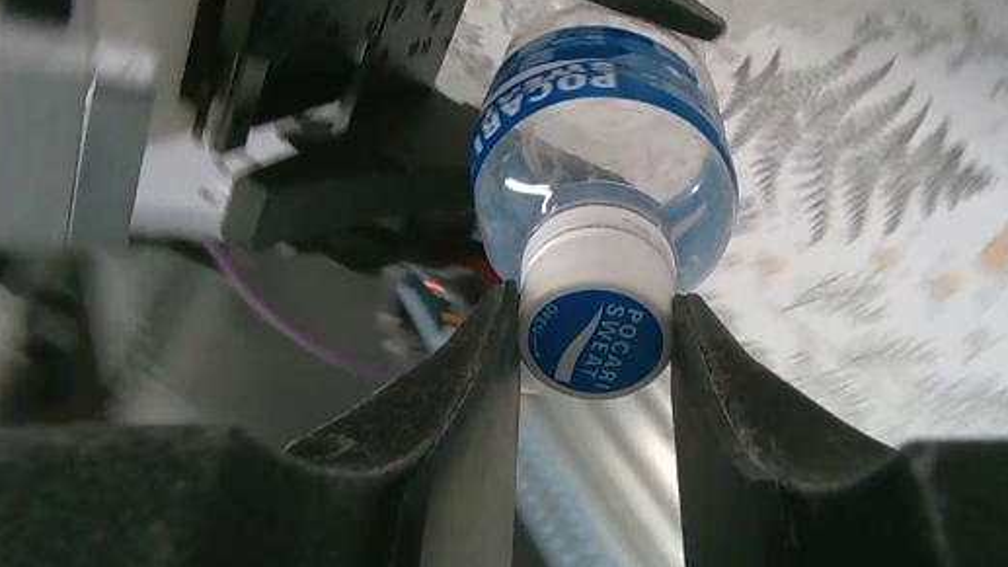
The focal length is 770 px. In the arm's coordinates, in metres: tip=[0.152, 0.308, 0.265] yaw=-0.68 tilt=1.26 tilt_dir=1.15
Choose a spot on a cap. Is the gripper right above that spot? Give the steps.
Cap: pixel (599, 262)
Where the gripper would land: (961, 381)
Error right in the picture: about 0.009 m, ignoring height (the point only appears left of the landing spot because of the viewpoint)
Error up in the picture: about 0.005 m
Picture right, in the arm's axes = (cos(yaw), sin(yaw)) = (cos(-0.68), sin(-0.68)) = (0.778, -0.629)
Picture up, in the arm's axes = (-sin(yaw), cos(yaw)) = (0.629, 0.778)
Move = error right * picture right + error up * picture up = 0.009 * (0.778, -0.629) + 0.005 * (0.629, 0.778) = (0.010, -0.002) m
New position = tip + move = (0.152, 0.308) + (0.010, -0.002) = (0.162, 0.306) m
Distance to move = sqrt(0.010^2 + (-0.002)^2) = 0.010 m
Lined up (within 0.02 m)? 0.010 < 0.02, so yes
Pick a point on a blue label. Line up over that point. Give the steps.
Blue label: pixel (595, 340)
Where the gripper would land: (961, 381)
Error right in the picture: about 0.021 m, ignoring height (the point only appears left of the landing spot because of the viewpoint)
Error up in the picture: about -0.011 m, ignoring height (the point only appears above the landing spot because of the viewpoint)
Picture right, in the arm's axes = (cos(yaw), sin(yaw)) = (cos(-0.68), sin(-0.68)) = (0.778, -0.629)
Picture up, in the arm's axes = (-sin(yaw), cos(yaw)) = (0.629, 0.778)
Move = error right * picture right + error up * picture up = 0.021 * (0.778, -0.629) + (-0.011) * (0.629, 0.778) = (0.009, -0.022) m
New position = tip + move = (0.152, 0.308) + (0.009, -0.022) = (0.161, 0.286) m
Distance to move = sqrt(0.009^2 + (-0.022)^2) = 0.024 m
Already lined up (within 0.02 m)? 0.024 >= 0.02, so no
